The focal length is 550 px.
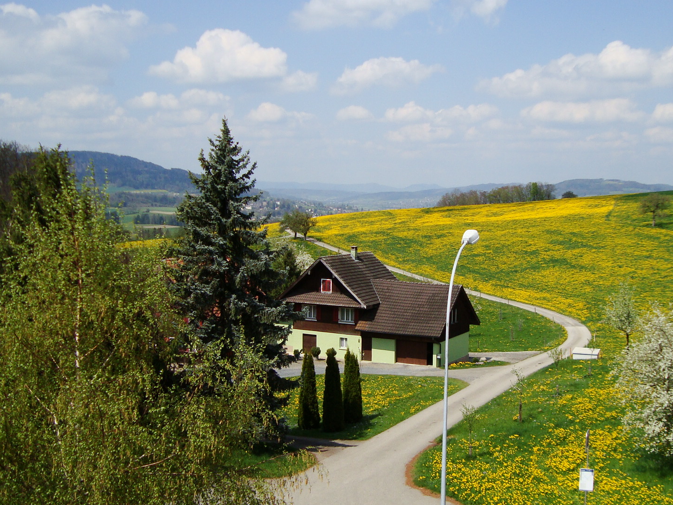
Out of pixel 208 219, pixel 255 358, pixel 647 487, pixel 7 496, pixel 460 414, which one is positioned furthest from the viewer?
pixel 460 414

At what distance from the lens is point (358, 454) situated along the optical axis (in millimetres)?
22370

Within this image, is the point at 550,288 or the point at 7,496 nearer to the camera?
the point at 7,496

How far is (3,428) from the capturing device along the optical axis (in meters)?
8.74

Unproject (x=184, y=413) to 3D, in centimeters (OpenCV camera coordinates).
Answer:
(-276, 294, 1033)

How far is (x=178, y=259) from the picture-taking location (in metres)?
21.7

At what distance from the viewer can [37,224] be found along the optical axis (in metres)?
10.6

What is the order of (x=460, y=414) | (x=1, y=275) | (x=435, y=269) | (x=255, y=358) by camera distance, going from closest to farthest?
(x=1, y=275)
(x=255, y=358)
(x=460, y=414)
(x=435, y=269)

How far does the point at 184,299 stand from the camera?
20490 millimetres

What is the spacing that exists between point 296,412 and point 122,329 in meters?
19.4

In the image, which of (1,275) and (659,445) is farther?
(659,445)

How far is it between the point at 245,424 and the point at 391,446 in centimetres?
1343

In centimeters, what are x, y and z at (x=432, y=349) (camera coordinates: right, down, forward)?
(694, 699, 3945)

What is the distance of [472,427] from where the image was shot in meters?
22.3

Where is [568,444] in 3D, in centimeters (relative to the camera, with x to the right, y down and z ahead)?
(880, 728, 2027)

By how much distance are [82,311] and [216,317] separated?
36.6 ft

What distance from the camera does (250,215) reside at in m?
21.4

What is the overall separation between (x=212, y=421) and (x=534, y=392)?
20.5 m

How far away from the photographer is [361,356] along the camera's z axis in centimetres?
4217

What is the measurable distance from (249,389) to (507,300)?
4959 centimetres

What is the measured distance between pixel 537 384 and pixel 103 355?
2362 cm

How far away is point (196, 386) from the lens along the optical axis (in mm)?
11673

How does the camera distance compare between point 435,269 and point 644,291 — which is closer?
point 644,291
